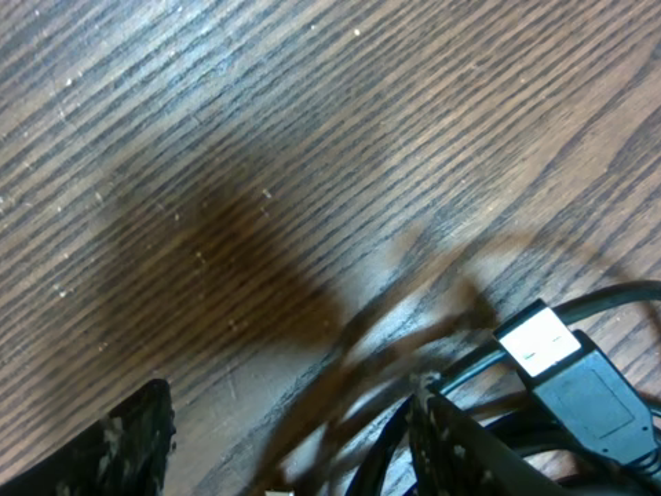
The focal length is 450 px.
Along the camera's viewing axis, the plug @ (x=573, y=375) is 9.4 cm out.
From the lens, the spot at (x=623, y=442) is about 9.7 cm away.
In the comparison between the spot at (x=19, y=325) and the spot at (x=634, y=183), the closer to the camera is the spot at (x=19, y=325).
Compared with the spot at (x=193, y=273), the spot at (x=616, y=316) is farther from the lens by 2.3 cm.
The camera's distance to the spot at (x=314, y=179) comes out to 10.9 cm.
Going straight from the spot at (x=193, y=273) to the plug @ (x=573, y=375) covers 8.6 cm.
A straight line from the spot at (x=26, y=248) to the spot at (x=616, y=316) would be 15.6 cm long.
